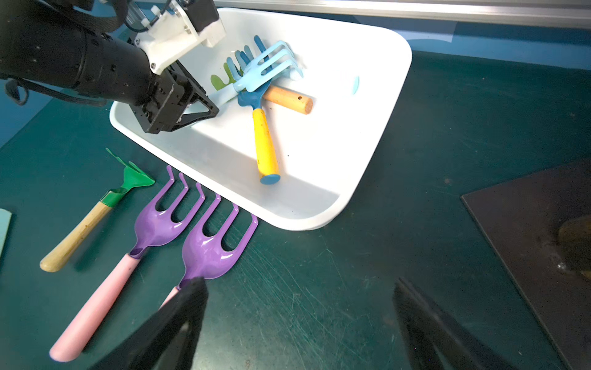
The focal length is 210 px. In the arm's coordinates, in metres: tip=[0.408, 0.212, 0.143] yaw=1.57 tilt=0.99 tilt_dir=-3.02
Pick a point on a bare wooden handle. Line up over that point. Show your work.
Bare wooden handle: pixel (300, 103)
Where the gripper would land: (319, 300)
Offset right in the picture ≈ -0.013 m
Offset up in the picture ≈ 0.233 m
Picture right, in the arm's axes = (cos(yaw), sin(yaw)) = (cos(1.57), sin(1.57)) = (0.001, 1.000)
Picture up, in the arm's axes = (-sin(yaw), cos(yaw)) = (-1.000, 0.001)
Move = offset right × picture right + offset up × picture up = -0.013 × (0.001, 1.000) + 0.233 × (-1.000, 0.001) = (-0.233, -0.013) m
New position = tip + move = (0.408, 0.212) + (-0.233, -0.013) = (0.175, 0.199) m
Length of the move = √((-0.233)² + (-0.013)²) = 0.233 m
Lined up before moving (within 0.02 m)? 0.233 ≥ 0.02, so no
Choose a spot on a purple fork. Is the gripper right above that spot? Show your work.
Purple fork: pixel (208, 261)
Where the gripper would land: (319, 300)
Offset right in the picture ≈ -0.124 m
Offset up in the picture ≈ 0.036 m
Picture right, in the arm's axes = (cos(yaw), sin(yaw)) = (cos(1.57), sin(1.57)) = (0.001, 1.000)
Picture up, in the arm's axes = (-sin(yaw), cos(yaw)) = (-1.000, 0.001)
Move = offset right × picture right + offset up × picture up = -0.124 × (0.001, 1.000) + 0.036 × (-1.000, 0.001) = (-0.036, -0.124) m
New position = tip + move = (0.408, 0.212) + (-0.036, -0.124) = (0.372, 0.088) m
Length of the move = √((-0.036)² + (-0.124)²) = 0.129 m
Lined up (within 0.02 m)? 0.129 ≥ 0.02, so no
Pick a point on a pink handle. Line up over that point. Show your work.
Pink handle: pixel (81, 329)
Where the gripper would land: (319, 300)
Offset right in the picture ≈ -0.254 m
Offset up in the picture ≈ -0.027 m
Picture right, in the arm's axes = (cos(yaw), sin(yaw)) = (cos(1.57), sin(1.57)) = (0.001, 1.000)
Picture up, in the arm's axes = (-sin(yaw), cos(yaw)) = (-1.000, 0.001)
Move = offset right × picture right + offset up × picture up = -0.254 × (0.001, 1.000) + (-0.027) × (-1.000, 0.001) = (0.027, -0.254) m
New position = tip + move = (0.408, 0.212) + (0.027, -0.254) = (0.435, -0.042) m
Length of the move = √(0.027² + (-0.254)²) = 0.255 m
Lined up before moving (within 0.02 m)? 0.255 ≥ 0.02, so no
